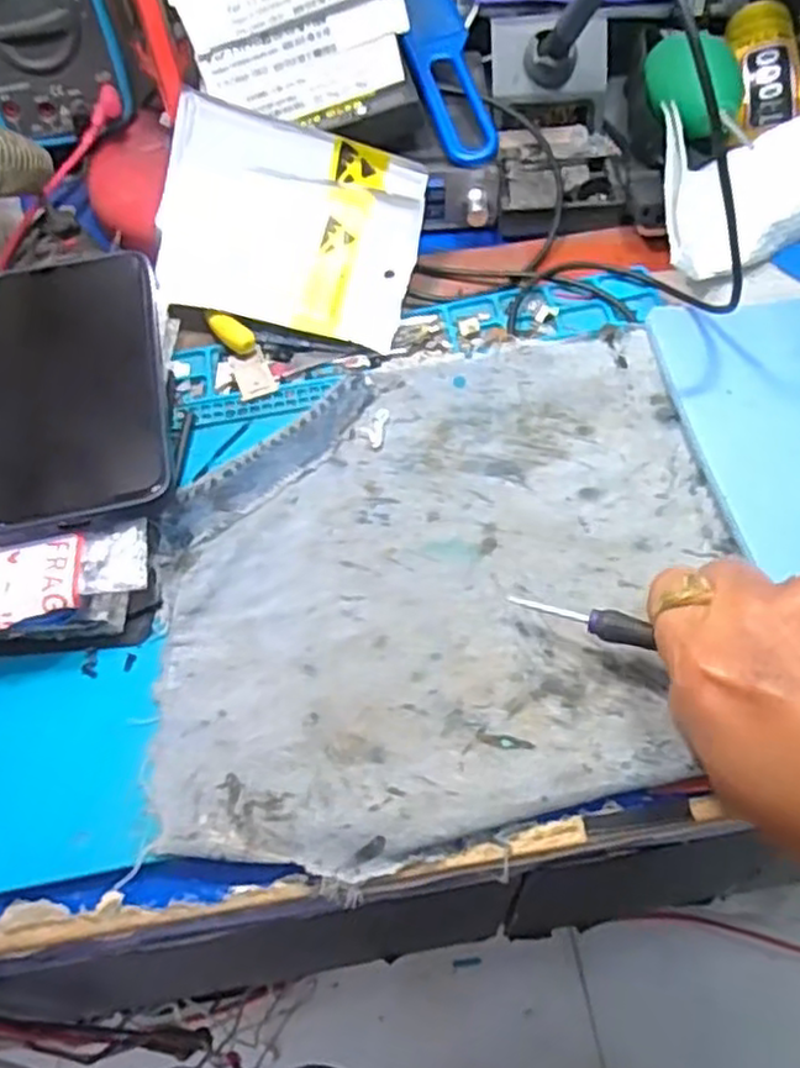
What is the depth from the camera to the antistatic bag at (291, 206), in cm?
42.9
